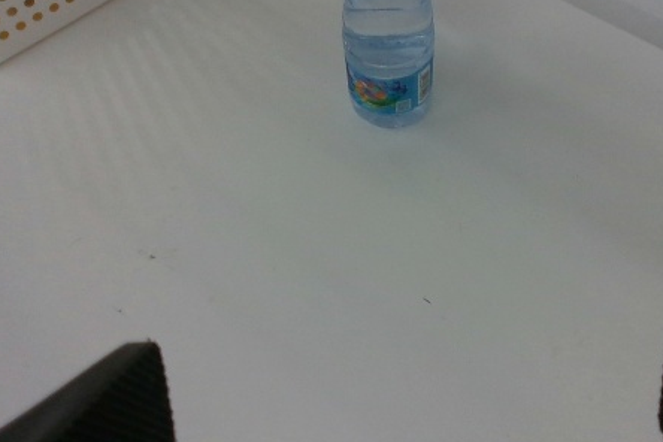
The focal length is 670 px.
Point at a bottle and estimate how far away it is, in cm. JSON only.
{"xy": [388, 41], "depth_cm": 46.4}
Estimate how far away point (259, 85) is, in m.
0.568
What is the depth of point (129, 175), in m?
0.522
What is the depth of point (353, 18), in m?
0.455
